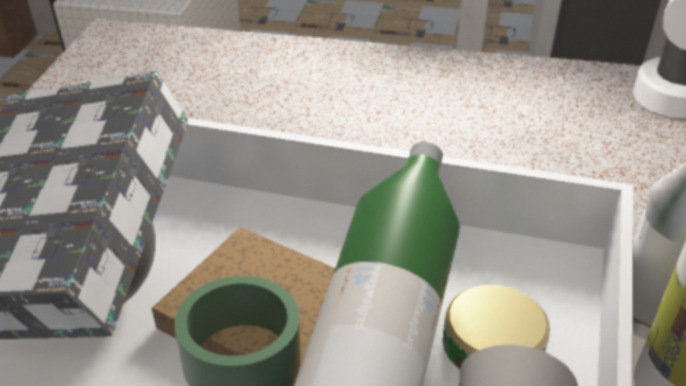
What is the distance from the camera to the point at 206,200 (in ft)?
2.641

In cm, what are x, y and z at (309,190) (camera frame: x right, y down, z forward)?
(-3.5, -0.3, 79.7)

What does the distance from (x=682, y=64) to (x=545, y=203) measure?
303 mm

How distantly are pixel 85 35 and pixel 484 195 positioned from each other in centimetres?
65.7

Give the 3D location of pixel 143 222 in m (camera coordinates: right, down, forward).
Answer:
(-0.156, 0.023, 0.598)

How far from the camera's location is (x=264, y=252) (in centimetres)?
70.1

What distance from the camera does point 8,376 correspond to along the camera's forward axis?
62.2 cm

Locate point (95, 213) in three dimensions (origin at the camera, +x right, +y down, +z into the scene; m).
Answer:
(-0.177, 0.014, 0.547)

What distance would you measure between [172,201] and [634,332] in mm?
466

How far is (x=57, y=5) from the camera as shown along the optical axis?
1730mm

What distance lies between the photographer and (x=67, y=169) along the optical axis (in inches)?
23.24

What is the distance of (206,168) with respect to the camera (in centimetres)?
81.7

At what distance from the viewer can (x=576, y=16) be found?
208.9cm

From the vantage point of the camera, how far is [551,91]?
0.975 meters

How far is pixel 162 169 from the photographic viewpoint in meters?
0.632
